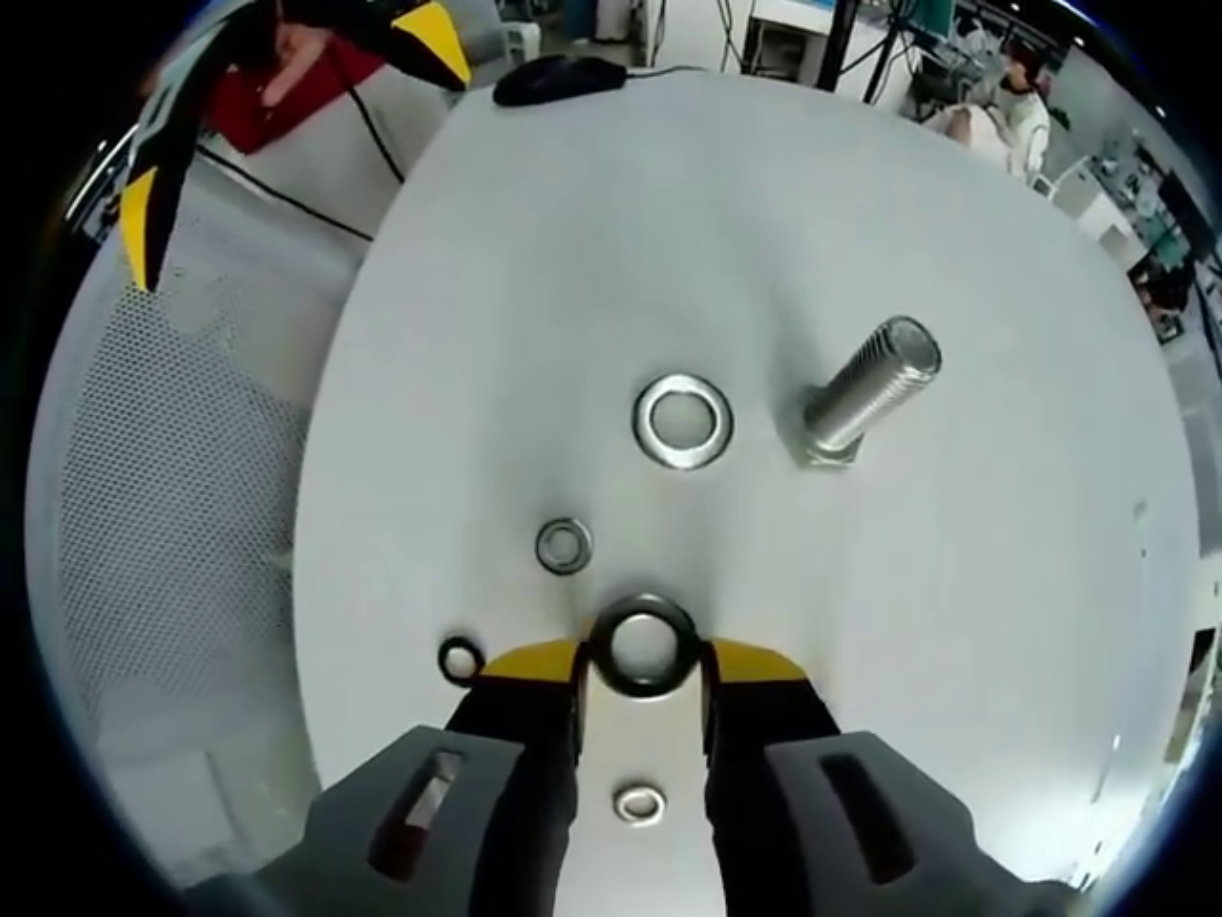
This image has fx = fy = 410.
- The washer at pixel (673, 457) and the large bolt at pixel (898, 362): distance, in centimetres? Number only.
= 8.1
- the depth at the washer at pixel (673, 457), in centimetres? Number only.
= 14.0
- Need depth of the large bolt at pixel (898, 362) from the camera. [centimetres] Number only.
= 7.7
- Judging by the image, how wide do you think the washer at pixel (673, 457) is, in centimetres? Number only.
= 3.5
